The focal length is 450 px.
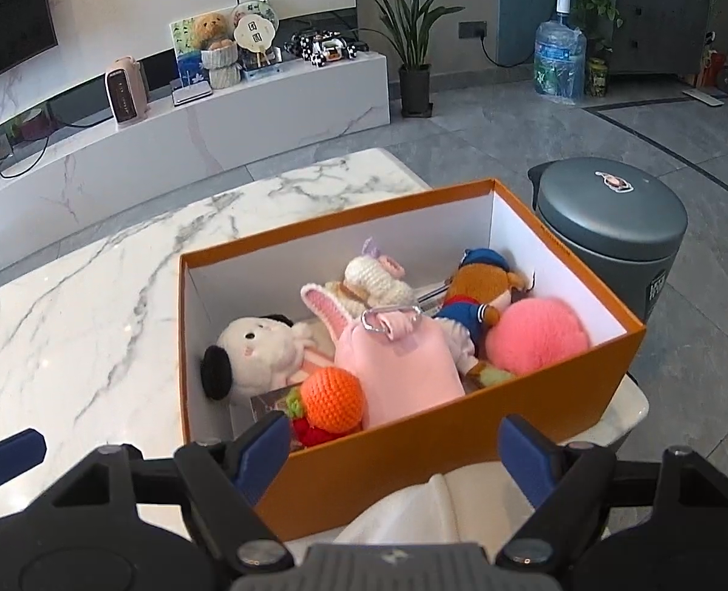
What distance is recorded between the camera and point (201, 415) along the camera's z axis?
27.9 centimetres

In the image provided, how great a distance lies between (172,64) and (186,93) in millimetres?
208

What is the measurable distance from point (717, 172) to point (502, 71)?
48.92 inches

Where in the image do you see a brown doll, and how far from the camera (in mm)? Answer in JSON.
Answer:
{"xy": [483, 286], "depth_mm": 385}

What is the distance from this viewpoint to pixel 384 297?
378mm

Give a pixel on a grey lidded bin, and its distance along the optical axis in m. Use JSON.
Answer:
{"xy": [611, 219], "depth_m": 0.561}

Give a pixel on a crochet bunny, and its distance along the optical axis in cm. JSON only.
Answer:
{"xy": [368, 280], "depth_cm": 37.6}

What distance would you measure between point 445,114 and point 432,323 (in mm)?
1803

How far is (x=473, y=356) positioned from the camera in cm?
36.9

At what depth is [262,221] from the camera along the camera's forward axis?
61.1 cm

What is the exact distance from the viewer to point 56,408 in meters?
0.40

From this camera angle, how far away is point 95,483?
0.07m

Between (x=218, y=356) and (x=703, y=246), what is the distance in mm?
1413

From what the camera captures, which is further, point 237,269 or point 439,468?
point 237,269

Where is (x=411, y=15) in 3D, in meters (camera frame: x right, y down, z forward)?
(0.171, -1.140, 1.593)

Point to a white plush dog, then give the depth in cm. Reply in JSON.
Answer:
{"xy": [252, 353], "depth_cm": 33.5}

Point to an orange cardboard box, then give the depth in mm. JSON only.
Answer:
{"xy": [435, 438], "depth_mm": 256}

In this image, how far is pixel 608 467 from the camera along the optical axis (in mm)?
76

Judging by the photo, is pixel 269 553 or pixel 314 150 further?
pixel 314 150

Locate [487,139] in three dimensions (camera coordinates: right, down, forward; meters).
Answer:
(0.481, -0.624, 1.687)

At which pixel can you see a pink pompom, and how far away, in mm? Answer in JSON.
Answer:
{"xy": [538, 338], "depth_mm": 328}

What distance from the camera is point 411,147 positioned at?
1670mm

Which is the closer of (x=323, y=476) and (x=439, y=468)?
(x=323, y=476)
